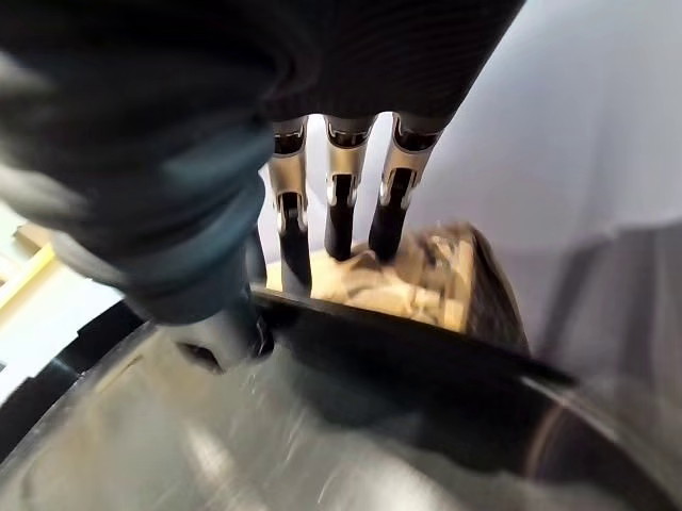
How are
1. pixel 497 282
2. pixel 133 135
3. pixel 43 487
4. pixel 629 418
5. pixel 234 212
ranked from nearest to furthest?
pixel 133 135
pixel 234 212
pixel 629 418
pixel 497 282
pixel 43 487

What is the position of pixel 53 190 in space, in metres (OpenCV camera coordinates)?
(-0.040, -0.012, 0.050)

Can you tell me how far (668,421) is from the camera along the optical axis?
8.5cm

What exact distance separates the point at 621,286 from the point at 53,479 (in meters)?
0.258

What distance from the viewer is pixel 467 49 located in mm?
65

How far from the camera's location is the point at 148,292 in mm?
71

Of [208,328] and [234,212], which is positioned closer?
[234,212]

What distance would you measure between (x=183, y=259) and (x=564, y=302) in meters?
0.124

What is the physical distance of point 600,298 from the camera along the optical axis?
0.373 ft

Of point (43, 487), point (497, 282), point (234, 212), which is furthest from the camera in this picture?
point (43, 487)

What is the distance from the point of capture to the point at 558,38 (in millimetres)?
206

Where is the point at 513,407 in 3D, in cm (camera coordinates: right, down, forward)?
(5.4, 3.9, 9.8)

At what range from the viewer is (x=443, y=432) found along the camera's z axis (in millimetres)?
107

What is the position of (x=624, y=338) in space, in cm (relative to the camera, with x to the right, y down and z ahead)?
(9.2, 2.0, 10.3)

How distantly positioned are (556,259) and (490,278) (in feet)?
0.086

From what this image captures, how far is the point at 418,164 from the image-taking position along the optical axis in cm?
11.7

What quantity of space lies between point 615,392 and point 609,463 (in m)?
0.023

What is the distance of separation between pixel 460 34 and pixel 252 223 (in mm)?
55

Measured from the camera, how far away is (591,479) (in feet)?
0.271

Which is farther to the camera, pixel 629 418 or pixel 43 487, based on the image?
pixel 43 487

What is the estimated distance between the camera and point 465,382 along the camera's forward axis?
0.108 m

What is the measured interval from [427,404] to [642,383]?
0.059 meters
